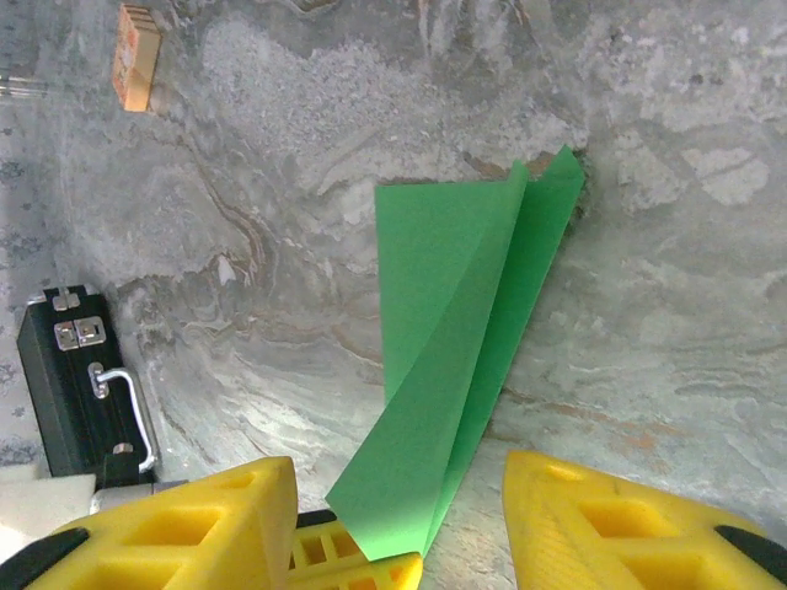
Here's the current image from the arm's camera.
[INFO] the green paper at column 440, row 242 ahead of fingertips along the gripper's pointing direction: 8.8 cm
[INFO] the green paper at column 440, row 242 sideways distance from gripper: right by 1.5 cm
